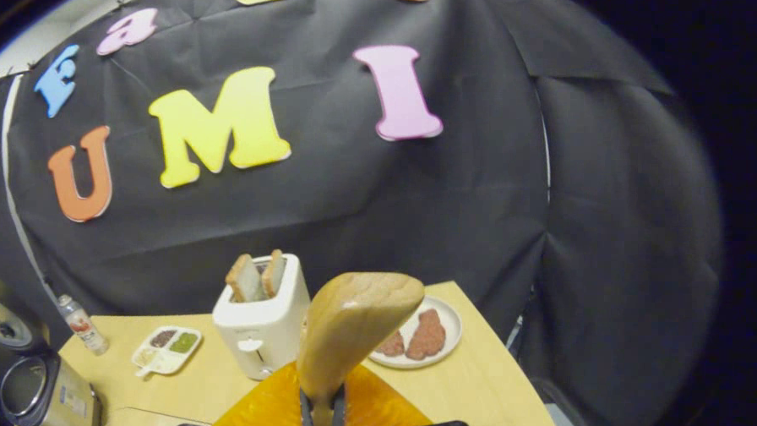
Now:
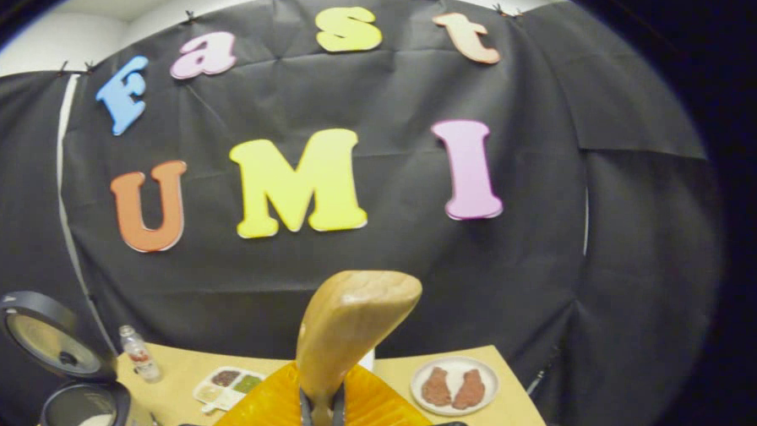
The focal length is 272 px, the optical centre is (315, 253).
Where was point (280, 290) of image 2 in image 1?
[210, 237]
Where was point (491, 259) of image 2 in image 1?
[438, 185]
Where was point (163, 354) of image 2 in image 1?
[110, 324]
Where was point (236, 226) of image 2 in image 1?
[159, 177]
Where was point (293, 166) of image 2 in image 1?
[210, 109]
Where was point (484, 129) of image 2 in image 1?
[413, 53]
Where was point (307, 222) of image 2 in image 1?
[228, 161]
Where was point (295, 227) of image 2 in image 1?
[216, 168]
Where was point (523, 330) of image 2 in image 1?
[489, 266]
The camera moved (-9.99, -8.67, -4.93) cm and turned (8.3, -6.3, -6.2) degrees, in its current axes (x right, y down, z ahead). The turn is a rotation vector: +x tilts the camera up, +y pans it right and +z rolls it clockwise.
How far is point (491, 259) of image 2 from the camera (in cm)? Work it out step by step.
Same point in image 1: (438, 185)
Lens distortion: too large to triangulate
Depth ~ 64.6 cm
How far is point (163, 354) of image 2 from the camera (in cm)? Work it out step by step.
Same point in image 1: (110, 324)
Lens distortion: too large to triangulate
Depth ~ 71.2 cm
